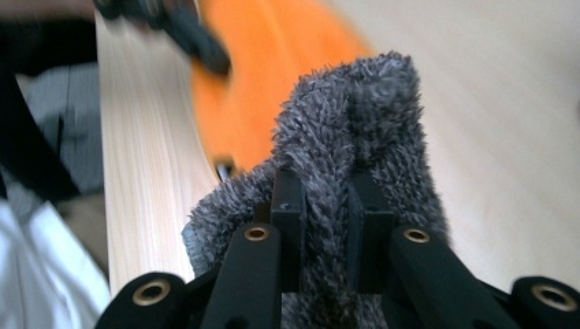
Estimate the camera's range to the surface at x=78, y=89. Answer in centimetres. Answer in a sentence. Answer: Looking through the camera, the surface at x=78, y=89 is about 141.5 centimeters away.
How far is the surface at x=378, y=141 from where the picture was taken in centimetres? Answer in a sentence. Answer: The distance from the camera to the surface at x=378, y=141 is 8.6 centimeters.
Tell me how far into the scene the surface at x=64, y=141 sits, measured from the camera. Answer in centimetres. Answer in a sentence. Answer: The surface at x=64, y=141 is at a depth of 122.9 centimeters.
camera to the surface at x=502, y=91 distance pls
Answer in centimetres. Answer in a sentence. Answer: The camera depth at the surface at x=502, y=91 is 25.6 centimeters.
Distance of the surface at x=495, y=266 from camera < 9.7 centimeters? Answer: No
